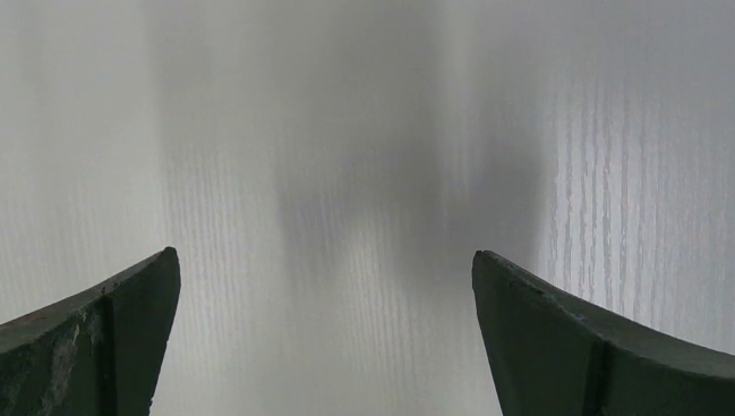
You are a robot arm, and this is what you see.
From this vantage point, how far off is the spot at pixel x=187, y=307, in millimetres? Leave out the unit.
220
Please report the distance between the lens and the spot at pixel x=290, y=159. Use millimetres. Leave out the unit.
199
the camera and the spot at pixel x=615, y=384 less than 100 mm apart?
yes
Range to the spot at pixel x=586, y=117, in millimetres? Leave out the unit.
174
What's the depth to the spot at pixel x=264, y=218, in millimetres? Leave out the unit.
206
